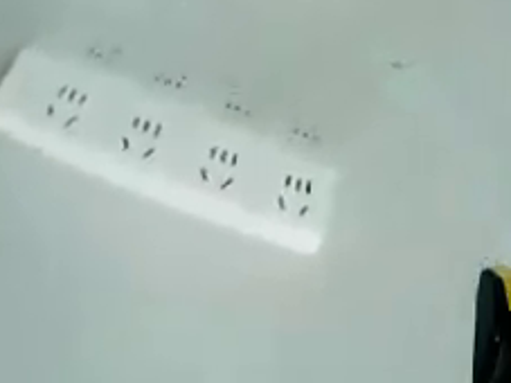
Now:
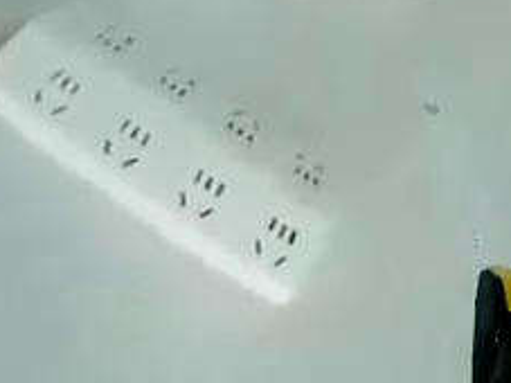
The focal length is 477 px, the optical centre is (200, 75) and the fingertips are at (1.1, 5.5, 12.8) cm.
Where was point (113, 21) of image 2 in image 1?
[98, 37]
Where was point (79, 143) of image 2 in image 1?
[98, 145]
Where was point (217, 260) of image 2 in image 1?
[245, 223]
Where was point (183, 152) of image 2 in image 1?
[193, 134]
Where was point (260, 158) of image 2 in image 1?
[261, 127]
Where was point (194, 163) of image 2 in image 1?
[205, 142]
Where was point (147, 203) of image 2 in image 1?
[172, 186]
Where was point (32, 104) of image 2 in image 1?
[46, 120]
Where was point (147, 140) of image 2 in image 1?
[159, 131]
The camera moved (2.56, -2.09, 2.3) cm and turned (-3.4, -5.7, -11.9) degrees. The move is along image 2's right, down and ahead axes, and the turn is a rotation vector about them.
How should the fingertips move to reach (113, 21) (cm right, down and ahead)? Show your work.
In image 1: (98, 37)
Lens distortion: small
Corrected for the turn = (98, 37) rotated by (3.4, 5.7, 11.9) degrees = (159, -6)
Disparity in x = 159 - 113 = 46 px
Pixels from centre = 159 - 200 = -41 px
Depth = (focal length · move right - pixels from centre · move ahead) / disparity = (477 · 2.56 - (-41) · 2.3) / 46 = (1221.12 - (-94.3)) / 46 = 1315.42 / 46 = 28.6 cm
Right of the camera = (x - centre x) · depth / focal length = (113 - 200) · 28.6 / 477 = -5.2 cm
Down from the camera = (y - centre y) · depth / focal length = (21 - 75) · 28.6 / 477 = -3.2 cm
From the fingertips = (right, down, depth) - fingertips = (-5.2, -3.2, 28.6) - (1.1, 5.5, 12.8) = (-6.3, -8.7, 15.8) cm
Between the fingers? no
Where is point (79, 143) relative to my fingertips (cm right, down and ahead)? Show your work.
In image 1: (98, 145)
Lens distortion: small
Corrected for the turn = (98, 145) rotated by (3.4, 5.7, 11.9) degrees = (138, 98)
Disparity in x = 138 - 79 = 59 px
Pixels from centre = 138 - 200 = -62 px
Depth = (focal length · move right - pixels from centre · move ahead) / disparity = (477 · 2.56 - (-62) · 2.3) / 59 = (1221.12 - (-142.6)) / 59 = 1363.72 / 59 = 23.1 cm
Right of the camera ≈ -6.0 cm
Down from the camera ≈ 3.4 cm
From the fingertips = (right, down, depth) - fingertips = (-6.0, 3.4, 23.1) - (1.1, 5.5, 12.8) = (-7.1, -2.1, 10.3) cm
Between the fingers? no
